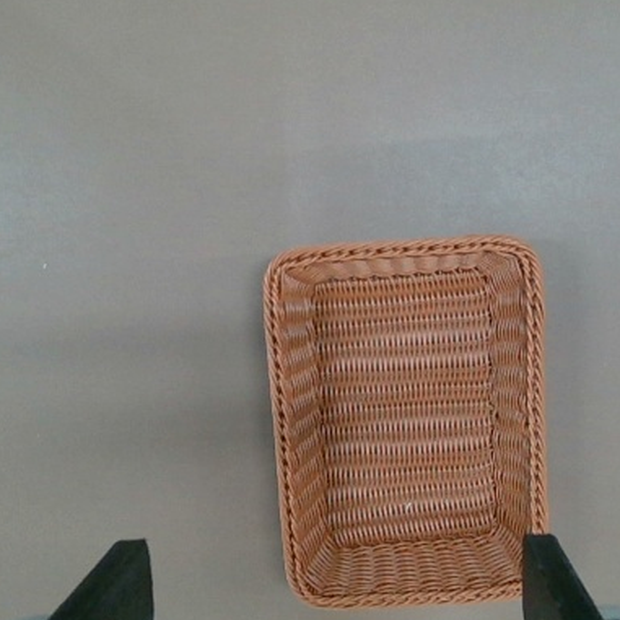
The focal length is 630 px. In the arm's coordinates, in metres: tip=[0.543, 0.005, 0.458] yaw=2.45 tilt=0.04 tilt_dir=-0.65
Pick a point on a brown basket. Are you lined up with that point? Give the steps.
Brown basket: pixel (406, 344)
Going straight down, the gripper lands at: (385, 325)
Error right in the picture ≈ 0.020 m
Error up in the picture ≈ -0.019 m
Picture right, in the arm's axes = (cos(yaw), sin(yaw)) = (cos(2.45), sin(2.45)) = (-0.770, 0.638)
Picture up, in the arm's axes = (-sin(yaw), cos(yaw)) = (-0.638, -0.770)
Move = error right * picture right + error up * picture up = 0.020 * (-0.770, 0.638) + (-0.019) * (-0.638, -0.770) = (-0.003, 0.027) m
Goal = tip + move = (0.543, 0.005) + (-0.003, 0.027) = (0.540, 0.032) m
Distance to move = sqrt((-0.003)^2 + 0.027^2) = 0.027 m
Lined up (within 0.02 m)? 0.027 >= 0.02, so no
